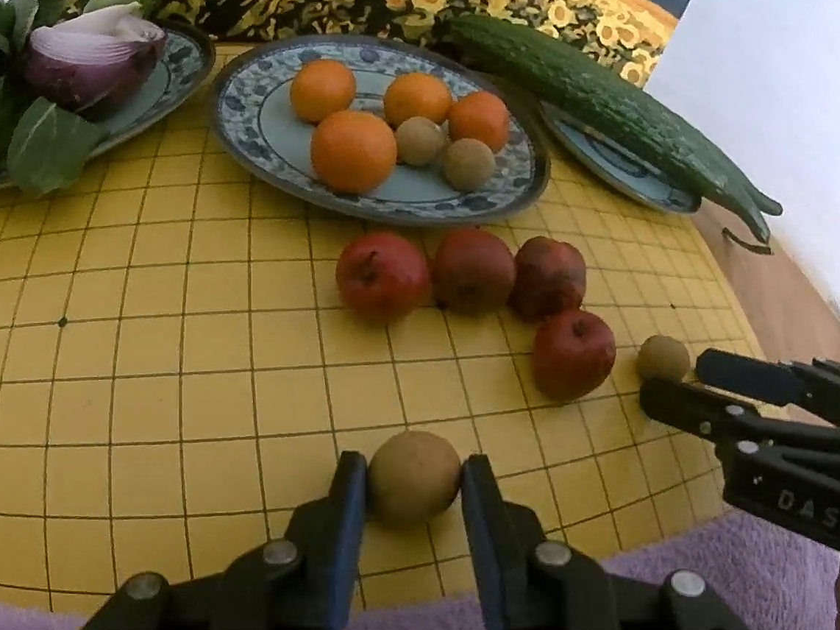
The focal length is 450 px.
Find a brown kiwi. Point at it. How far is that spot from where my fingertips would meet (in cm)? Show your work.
Where the fingertips would meet: pixel (407, 469), depth ≈ 13.1 cm
Brown kiwi: pixel (415, 479), depth ≈ 11.1 cm
Ahead = object depth - fingertip depth = 11.1 - 13.1 = -2.0 cm
Right of the fingertips ≈ 0.2 cm
Down from the fingertips ≈ -0.2 cm
Straight-line distance = √(ahead² + right² + down²) = √((-2.0)² + 0.2² + (-0.2)²) = 2.0 cm
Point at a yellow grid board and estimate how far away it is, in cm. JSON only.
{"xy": [134, 365], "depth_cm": 12.7}
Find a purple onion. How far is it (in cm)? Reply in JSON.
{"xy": [94, 63], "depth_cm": 12.4}
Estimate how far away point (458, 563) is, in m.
0.126
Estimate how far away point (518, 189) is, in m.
0.202
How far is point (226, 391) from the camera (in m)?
0.133
